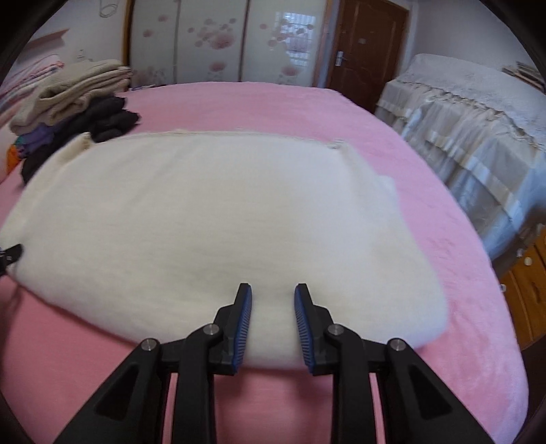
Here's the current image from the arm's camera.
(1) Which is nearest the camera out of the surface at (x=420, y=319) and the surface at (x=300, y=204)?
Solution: The nearer one is the surface at (x=420, y=319).
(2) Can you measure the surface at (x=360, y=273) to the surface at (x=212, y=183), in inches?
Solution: Just about 6.1 in.
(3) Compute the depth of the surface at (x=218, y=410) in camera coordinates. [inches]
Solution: 3.3 in.
